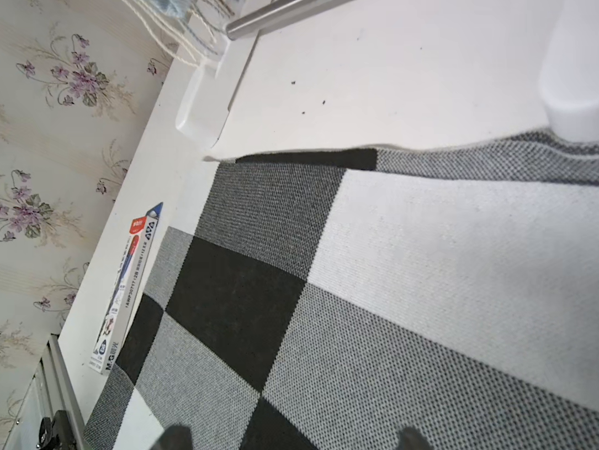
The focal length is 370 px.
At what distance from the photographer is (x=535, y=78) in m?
0.18

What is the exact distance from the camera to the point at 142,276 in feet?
1.45

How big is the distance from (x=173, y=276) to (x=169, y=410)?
0.12 m

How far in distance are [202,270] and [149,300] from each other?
0.308ft

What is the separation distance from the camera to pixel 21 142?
58.7 centimetres

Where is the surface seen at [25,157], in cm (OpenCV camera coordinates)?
(-45.1, -10.3, 59.2)

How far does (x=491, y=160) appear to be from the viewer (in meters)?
0.17

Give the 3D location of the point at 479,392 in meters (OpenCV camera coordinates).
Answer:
(0.070, 0.061, 0.147)

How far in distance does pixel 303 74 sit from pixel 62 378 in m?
0.53

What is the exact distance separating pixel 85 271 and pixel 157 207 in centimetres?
29.8

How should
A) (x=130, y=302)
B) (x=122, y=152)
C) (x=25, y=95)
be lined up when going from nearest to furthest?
(x=130, y=302) → (x=25, y=95) → (x=122, y=152)

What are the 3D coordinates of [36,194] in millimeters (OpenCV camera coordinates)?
(-445, -47, 609)

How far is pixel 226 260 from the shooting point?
306 millimetres

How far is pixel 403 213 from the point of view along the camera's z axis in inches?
7.82

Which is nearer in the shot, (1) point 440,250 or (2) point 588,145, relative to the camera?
(2) point 588,145

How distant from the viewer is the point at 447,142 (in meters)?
0.21

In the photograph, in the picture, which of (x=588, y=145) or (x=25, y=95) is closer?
(x=588, y=145)

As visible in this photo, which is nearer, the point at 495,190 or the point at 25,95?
the point at 495,190

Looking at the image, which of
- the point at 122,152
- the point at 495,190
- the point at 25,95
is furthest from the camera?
the point at 122,152

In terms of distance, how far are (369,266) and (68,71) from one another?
646 mm

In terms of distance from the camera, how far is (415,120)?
22.6 cm

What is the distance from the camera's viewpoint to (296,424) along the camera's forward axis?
201mm

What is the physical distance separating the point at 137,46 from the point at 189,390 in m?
0.61
